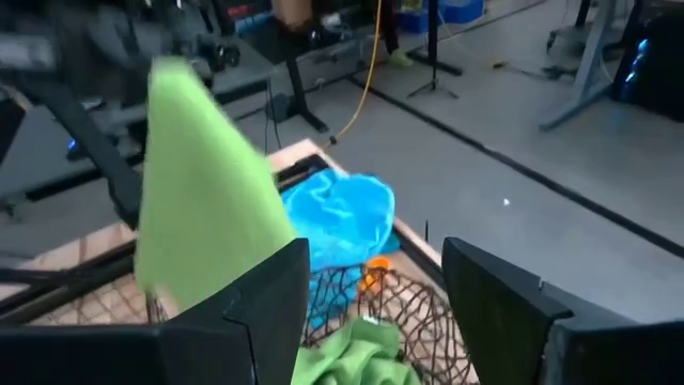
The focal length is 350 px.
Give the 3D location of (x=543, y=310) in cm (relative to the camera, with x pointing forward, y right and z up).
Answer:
(6.3, 3.5, -2.1)

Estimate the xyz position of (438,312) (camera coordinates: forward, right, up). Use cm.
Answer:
(43.9, 11.4, -15.0)

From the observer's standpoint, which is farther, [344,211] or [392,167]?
[392,167]

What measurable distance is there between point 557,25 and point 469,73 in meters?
1.402

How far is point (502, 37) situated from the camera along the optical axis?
11.841 feet

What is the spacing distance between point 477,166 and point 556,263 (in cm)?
78.9

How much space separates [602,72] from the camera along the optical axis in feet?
8.439

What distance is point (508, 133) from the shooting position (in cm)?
239.1

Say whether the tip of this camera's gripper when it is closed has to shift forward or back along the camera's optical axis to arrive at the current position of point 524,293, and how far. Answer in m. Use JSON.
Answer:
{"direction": "back", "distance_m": 0.040}

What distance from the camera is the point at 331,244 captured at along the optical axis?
619 mm

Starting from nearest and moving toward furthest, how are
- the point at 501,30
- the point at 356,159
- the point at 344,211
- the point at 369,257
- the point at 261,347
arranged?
the point at 261,347 → the point at 369,257 → the point at 344,211 → the point at 356,159 → the point at 501,30

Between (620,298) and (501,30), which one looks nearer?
(620,298)

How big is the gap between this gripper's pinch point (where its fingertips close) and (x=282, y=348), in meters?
0.044

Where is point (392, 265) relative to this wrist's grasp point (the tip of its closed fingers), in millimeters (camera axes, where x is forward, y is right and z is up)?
(489, 66, -105)

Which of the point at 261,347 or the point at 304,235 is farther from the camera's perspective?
the point at 304,235

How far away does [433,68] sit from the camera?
3197 millimetres

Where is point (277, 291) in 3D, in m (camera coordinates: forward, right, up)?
(0.073, -0.015, -0.020)

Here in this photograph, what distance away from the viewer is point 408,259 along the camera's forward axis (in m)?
0.605

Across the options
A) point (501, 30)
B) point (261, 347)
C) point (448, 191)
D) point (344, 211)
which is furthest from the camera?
point (501, 30)

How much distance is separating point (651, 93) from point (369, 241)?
107.95 inches

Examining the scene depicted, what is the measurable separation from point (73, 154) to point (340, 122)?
6.643ft

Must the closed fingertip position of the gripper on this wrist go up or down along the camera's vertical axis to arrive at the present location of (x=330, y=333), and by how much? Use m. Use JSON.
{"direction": "down", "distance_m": 0.186}

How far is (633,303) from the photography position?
137.9cm

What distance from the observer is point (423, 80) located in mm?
3147

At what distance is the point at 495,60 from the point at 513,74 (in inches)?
13.25

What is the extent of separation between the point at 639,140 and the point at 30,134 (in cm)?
302.9

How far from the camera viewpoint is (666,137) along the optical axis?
7.014 feet
